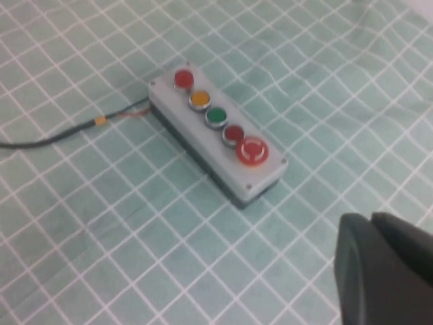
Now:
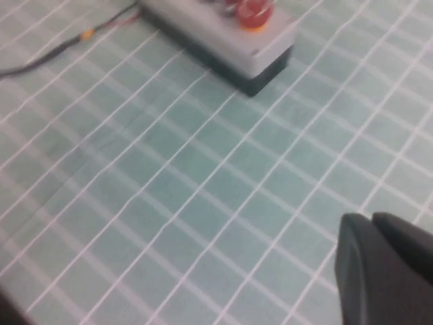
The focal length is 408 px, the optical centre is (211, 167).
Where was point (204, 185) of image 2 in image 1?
[189, 289]
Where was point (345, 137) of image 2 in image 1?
[314, 264]
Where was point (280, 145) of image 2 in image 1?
[259, 261]
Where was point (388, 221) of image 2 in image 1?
on the gripper
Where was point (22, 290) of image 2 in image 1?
out of view
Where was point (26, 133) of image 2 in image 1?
[38, 205]
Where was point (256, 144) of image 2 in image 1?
[239, 257]
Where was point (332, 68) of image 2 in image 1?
[315, 195]
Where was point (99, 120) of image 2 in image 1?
[106, 206]
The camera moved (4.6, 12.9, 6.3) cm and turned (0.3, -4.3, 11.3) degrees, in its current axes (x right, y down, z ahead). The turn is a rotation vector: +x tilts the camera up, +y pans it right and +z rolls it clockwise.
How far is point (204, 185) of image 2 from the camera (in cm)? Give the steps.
In image 1: (189, 289)
Lens distortion: small
Without the rotation = (189, 289) rotated by (-0.3, 4.3, -11.3) degrees = (244, 290)
Shift in y = 290 − 185 = 105 px
Pixels from centre = 290 − 167 = 123 px
Depth = (focal length × move down − pixels from centre × move ahead) ÷ shift = (408 × 12.9 − 123 × 6.3) ÷ 105 = (5263.2 − 774.9) ÷ 105 = 4488.3 ÷ 105 = 42.7 cm
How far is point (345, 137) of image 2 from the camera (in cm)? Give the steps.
In image 1: (314, 264)
Lens distortion: small
Without the rotation = (314, 264) rotated by (-0.3, 4.3, -11.3) degrees = (365, 243)
Shift in y = 243 − 137 = 106 px
Pixels from centre = 243 − 167 = 76 px
Depth = (focal length × move down − pixels from centre × move ahead) ÷ shift = (408 × 12.9 − 76 × 6.3) ÷ 106 = (5263.2 − 478.8) ÷ 106 = 4784.4 ÷ 106 = 45.1 cm
